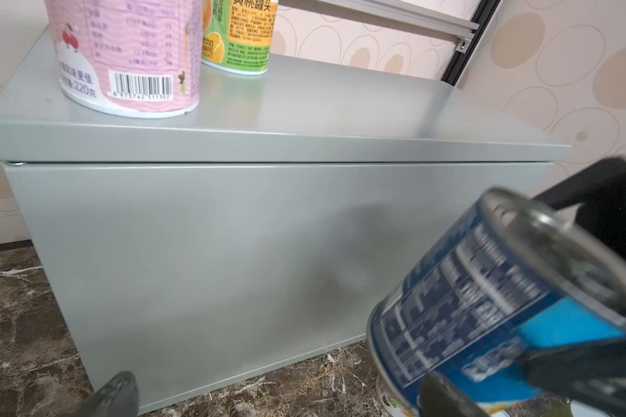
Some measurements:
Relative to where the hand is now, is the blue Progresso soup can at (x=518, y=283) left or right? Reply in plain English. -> To reach the blue Progresso soup can at (x=518, y=283), the hand has to go right.
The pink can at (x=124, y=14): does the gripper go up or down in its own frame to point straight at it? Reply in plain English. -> To aim directly at the pink can at (x=124, y=14), the end effector must shift, in its own frame, up.
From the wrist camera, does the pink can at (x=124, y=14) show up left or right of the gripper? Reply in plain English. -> In the photo, the pink can at (x=124, y=14) is found to the left of the gripper.
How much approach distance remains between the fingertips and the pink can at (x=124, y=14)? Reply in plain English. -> The approach-axis offset between the TCP and the pink can at (x=124, y=14) is 9.0 centimetres.
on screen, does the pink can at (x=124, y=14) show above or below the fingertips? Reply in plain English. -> In the image, the pink can at (x=124, y=14) is above the fingertips.
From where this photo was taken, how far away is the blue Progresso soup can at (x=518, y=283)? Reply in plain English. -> From where the picture was taken, the blue Progresso soup can at (x=518, y=283) is about 11.3 centimetres away.
